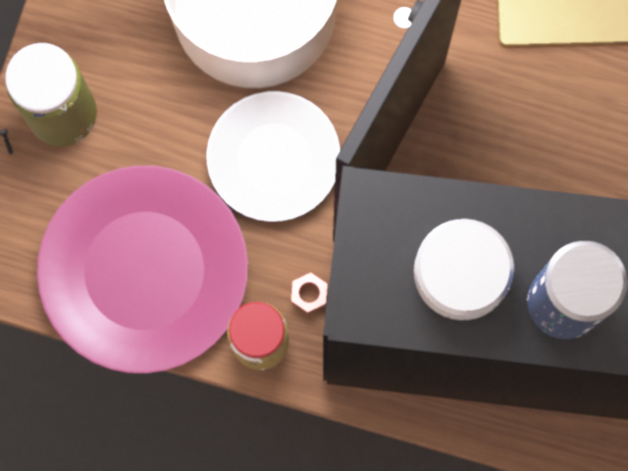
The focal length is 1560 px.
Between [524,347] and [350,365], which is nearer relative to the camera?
[524,347]

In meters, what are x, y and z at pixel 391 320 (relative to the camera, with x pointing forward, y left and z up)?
(1.382, -0.068, -0.075)

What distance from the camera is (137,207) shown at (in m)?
1.813

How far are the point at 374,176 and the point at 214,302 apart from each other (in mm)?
435

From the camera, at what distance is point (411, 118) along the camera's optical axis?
1.797 meters

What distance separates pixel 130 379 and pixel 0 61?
1.903 feet

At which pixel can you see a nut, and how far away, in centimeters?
(304,282), 178.1 centimeters

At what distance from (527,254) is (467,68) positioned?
50.5 centimetres

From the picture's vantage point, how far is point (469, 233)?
53.59 inches

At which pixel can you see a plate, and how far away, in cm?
(142,269), 180.1 cm

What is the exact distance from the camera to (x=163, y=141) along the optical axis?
6.018ft

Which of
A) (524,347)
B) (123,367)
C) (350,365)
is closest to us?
(524,347)

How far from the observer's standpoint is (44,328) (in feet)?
5.883

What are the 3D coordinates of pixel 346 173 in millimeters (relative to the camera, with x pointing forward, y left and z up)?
(1407, -30, 56)

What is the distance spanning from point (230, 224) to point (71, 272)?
0.626 feet

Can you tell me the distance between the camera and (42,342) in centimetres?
252.7

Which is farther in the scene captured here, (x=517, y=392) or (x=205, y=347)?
(x=205, y=347)

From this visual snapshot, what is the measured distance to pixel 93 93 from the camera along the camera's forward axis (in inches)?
72.67

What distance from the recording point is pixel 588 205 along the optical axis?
55.16 inches
